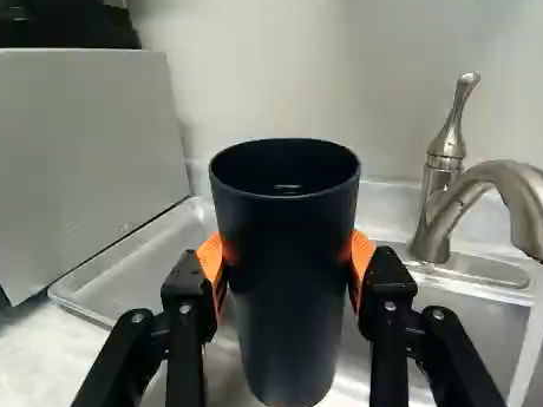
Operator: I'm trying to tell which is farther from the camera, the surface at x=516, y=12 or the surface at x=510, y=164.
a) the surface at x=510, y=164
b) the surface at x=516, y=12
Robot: b) the surface at x=516, y=12
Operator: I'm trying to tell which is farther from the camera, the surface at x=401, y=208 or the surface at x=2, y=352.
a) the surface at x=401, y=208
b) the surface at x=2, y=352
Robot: a) the surface at x=401, y=208
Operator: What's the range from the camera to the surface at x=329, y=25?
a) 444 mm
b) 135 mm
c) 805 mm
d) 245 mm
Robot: a) 444 mm
